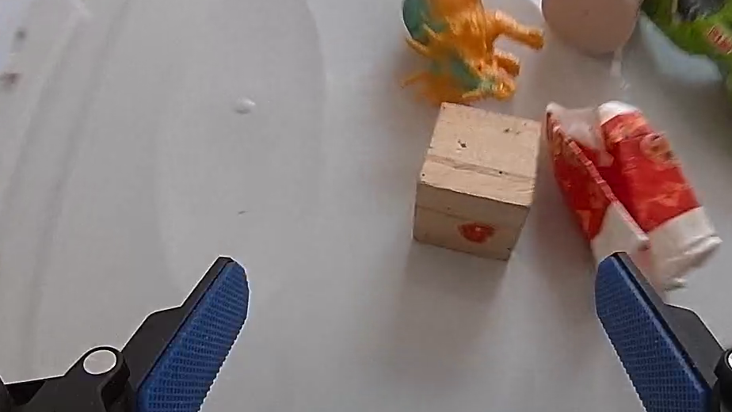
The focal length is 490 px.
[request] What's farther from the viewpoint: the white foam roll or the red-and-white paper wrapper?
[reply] The white foam roll
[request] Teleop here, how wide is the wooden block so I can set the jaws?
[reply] 34 millimeters
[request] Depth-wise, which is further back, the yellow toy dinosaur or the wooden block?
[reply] The yellow toy dinosaur
